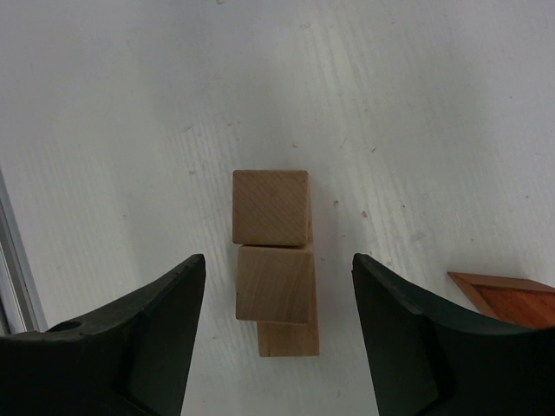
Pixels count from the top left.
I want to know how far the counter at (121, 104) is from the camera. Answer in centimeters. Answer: 18.2
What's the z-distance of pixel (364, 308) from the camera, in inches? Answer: 5.0
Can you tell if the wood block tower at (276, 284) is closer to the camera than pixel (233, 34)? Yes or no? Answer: yes
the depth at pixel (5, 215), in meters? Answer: 0.204
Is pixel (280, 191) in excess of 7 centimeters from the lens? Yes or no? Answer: yes
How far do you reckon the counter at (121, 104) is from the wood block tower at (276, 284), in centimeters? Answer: 12.9
